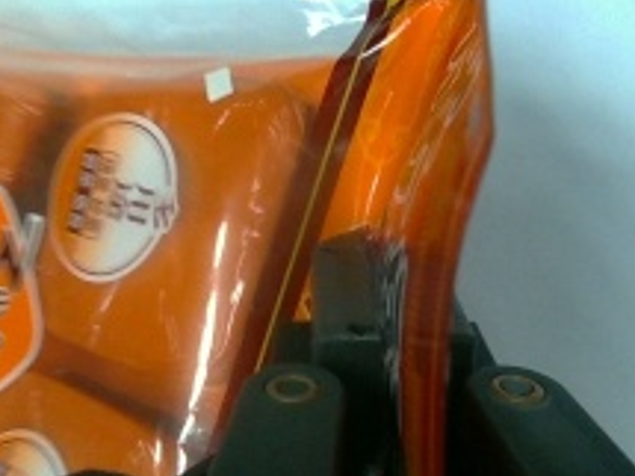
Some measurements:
farther from camera (the spot at [568, 462] vs the spot at [527, 190]): spot at [527, 190]
farther from camera (the spot at [438, 391] vs the spot at [521, 63]): spot at [521, 63]
sensor-to-spot at [612, 371] distance (inches): 6.8
the spot at [586, 347] distance from lens (inches): 6.8
viewer distance to the spot at [580, 161] (inches): 7.2
line length the spot at [527, 190] to the spot at [521, 63] (inches): 1.5
dist the spot at [586, 347] to the spot at [580, 161] (inches): 2.0
